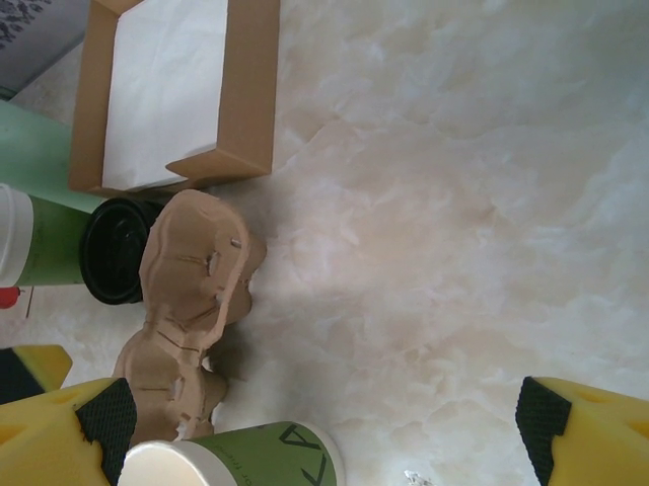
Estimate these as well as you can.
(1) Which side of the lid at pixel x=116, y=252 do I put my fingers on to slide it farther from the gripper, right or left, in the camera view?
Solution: right
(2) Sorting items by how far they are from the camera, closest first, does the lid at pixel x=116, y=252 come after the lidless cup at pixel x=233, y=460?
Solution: yes
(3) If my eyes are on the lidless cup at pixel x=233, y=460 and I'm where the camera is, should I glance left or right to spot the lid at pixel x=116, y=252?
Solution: left
